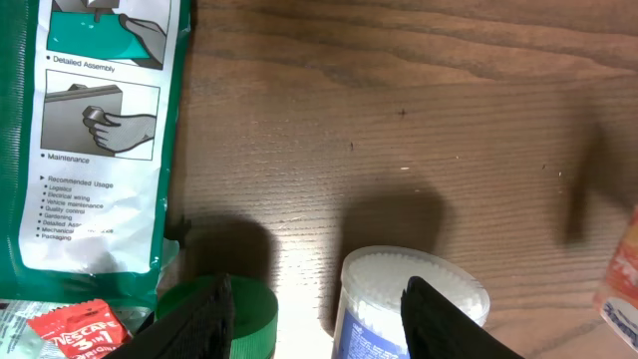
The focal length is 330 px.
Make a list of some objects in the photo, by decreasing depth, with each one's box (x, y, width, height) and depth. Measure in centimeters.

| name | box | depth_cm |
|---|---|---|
| orange package | [27, 299, 104, 60] | 16.4 |
| green glove package | [0, 0, 190, 308] | 15.9 |

